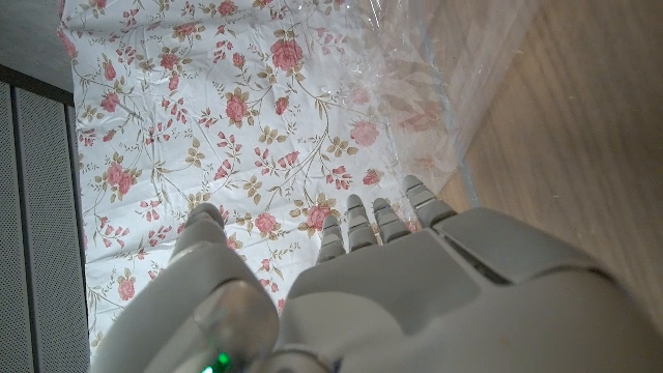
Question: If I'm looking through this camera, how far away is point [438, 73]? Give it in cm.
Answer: 23.5

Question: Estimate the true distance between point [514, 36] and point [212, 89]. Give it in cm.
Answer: 64.2

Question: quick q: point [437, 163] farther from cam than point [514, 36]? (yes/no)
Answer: yes

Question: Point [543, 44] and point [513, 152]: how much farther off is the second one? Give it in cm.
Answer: 4.0

